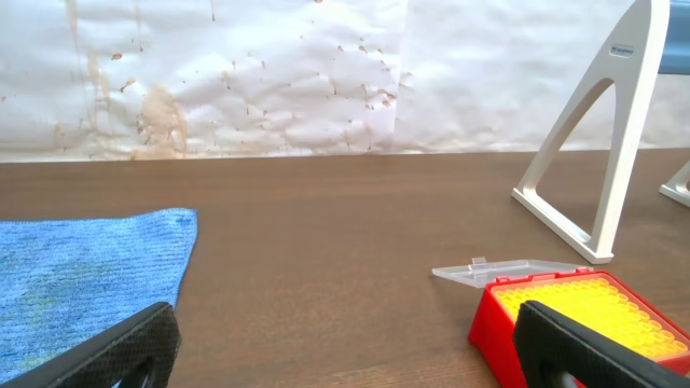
| remaining TCP advance to the tip box @ x=583, y=313 | 13.7 cm |
| the cloth @ x=87, y=268 ahead of fingertips along the tool axis | 18.3 cm |
| lateral gap from the fingertips to the tip box @ x=583, y=313 | right: 17.8 cm |
| the cloth @ x=87, y=268 L-R distance from jaws | left: 25.7 cm |
